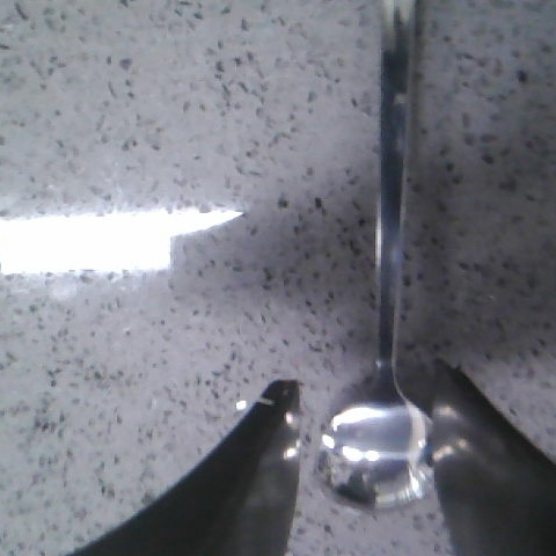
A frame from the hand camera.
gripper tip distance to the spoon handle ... 5.8 cm
